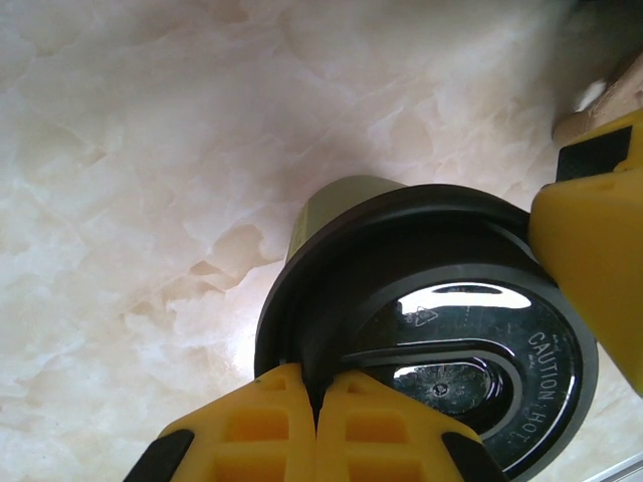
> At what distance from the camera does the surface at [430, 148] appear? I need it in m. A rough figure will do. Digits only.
0.20
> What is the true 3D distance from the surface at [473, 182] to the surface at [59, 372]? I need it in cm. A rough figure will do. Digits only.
24
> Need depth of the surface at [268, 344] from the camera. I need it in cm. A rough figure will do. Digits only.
10
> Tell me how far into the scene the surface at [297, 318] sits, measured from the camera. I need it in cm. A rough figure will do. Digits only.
9
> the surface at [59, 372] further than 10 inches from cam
nope
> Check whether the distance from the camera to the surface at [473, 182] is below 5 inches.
nope
